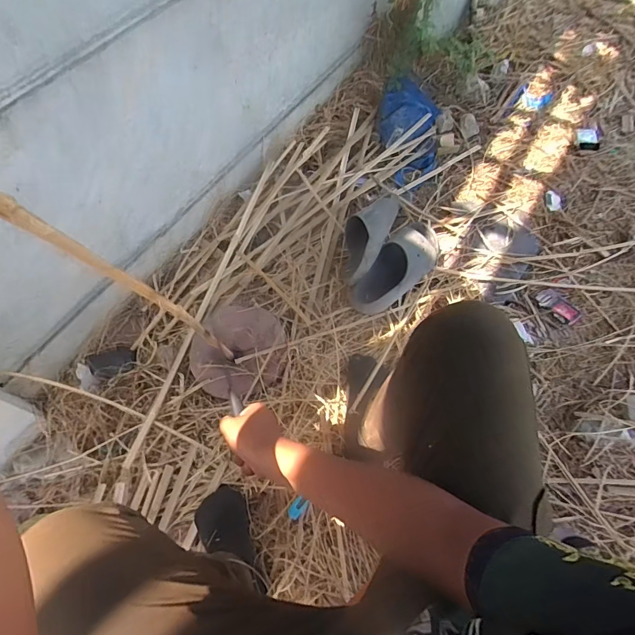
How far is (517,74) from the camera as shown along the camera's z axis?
4.327 feet

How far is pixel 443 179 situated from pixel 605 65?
2.318 feet

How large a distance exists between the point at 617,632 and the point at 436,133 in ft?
4.178

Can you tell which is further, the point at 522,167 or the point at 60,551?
the point at 522,167

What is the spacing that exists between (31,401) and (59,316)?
0.193 meters

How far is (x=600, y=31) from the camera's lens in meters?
1.377

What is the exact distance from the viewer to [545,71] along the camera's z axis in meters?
1.329

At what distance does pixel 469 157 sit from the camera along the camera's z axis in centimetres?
119.8

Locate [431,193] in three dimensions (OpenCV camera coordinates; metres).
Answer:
(0.329, -0.358, 1.146)

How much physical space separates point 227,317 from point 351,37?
1.003m

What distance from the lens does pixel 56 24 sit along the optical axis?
0.608 meters

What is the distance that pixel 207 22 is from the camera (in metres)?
0.822

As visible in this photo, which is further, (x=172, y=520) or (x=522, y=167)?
(x=522, y=167)

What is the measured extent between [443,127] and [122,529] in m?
1.291

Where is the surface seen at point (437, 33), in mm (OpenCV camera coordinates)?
(436, -1035, 1451)

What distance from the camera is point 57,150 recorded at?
0.699 metres

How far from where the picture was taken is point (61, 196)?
0.740 meters

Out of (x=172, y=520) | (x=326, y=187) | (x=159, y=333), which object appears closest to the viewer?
(x=172, y=520)

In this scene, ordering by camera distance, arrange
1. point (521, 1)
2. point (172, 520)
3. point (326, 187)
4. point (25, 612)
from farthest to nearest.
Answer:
point (521, 1), point (326, 187), point (172, 520), point (25, 612)

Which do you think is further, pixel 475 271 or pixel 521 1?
pixel 521 1

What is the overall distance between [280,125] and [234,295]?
0.561m

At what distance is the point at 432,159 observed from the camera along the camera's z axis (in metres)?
1.207

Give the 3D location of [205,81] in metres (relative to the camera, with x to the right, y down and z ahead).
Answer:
(-0.248, -0.523, 0.884)
